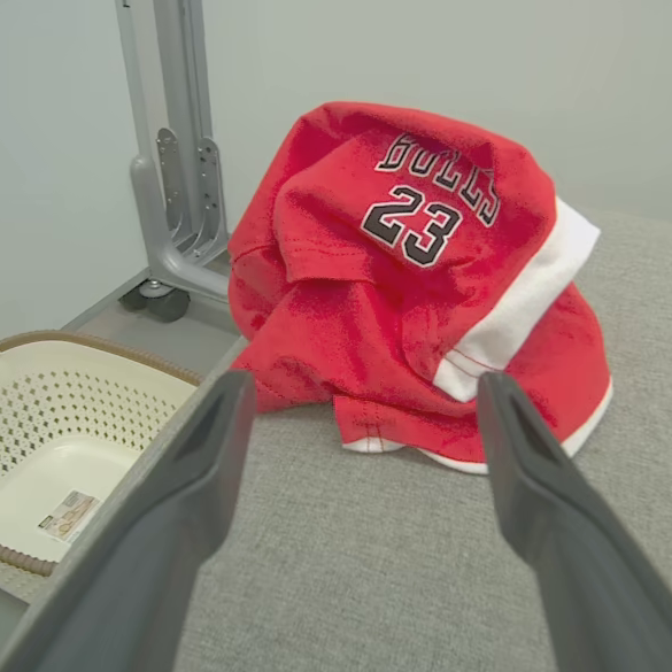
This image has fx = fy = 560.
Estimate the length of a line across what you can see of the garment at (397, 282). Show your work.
Actual size ≈ 17.3 cm
Endpoints: (231, 253), (595, 318)
Size in the image = √((595 − 231)² + (318 − 253)²) = 370 px
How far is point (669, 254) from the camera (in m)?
0.377
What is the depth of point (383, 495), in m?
0.223
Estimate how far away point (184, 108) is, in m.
0.831
